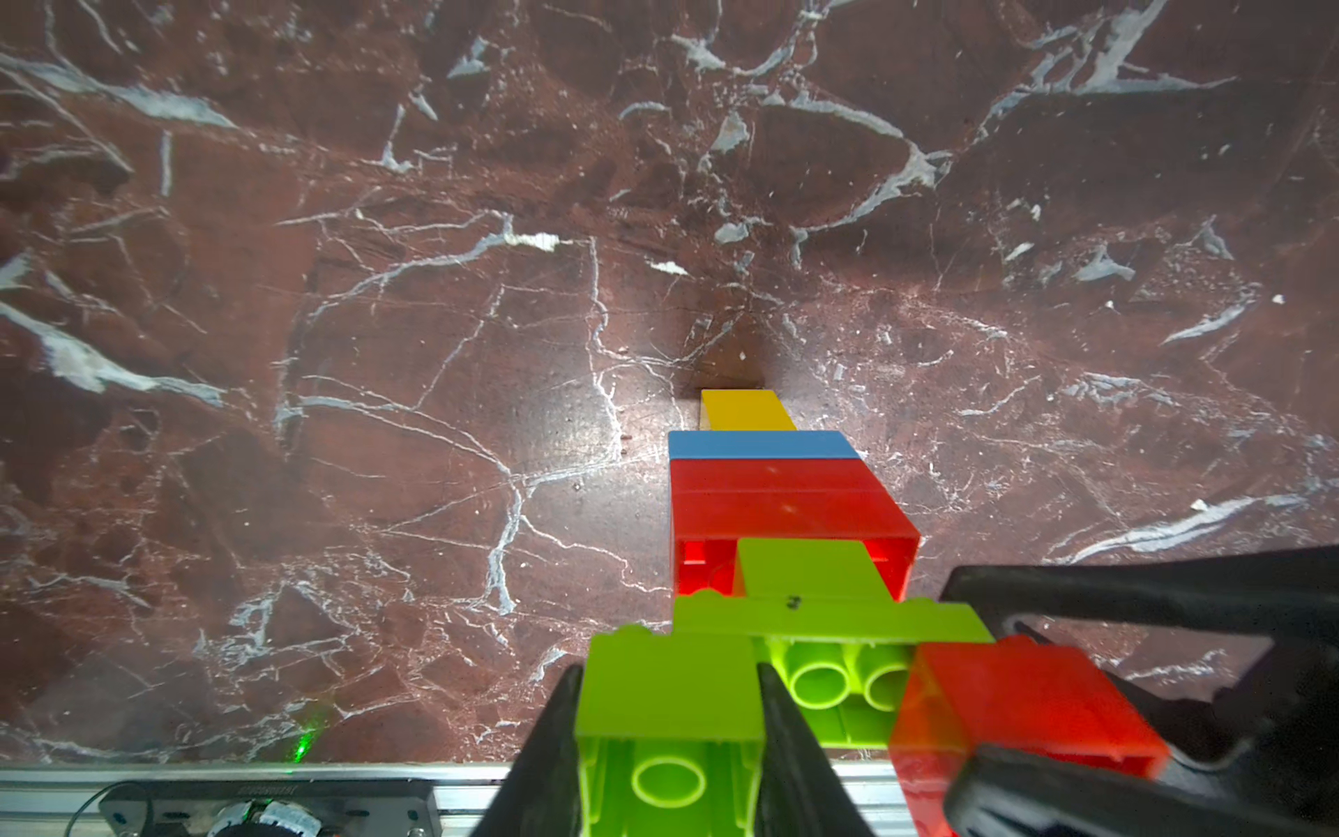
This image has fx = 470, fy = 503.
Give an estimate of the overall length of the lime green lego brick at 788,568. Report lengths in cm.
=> Around 3.2 cm long.
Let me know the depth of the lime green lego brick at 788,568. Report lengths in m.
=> Its depth is about 0.109 m.
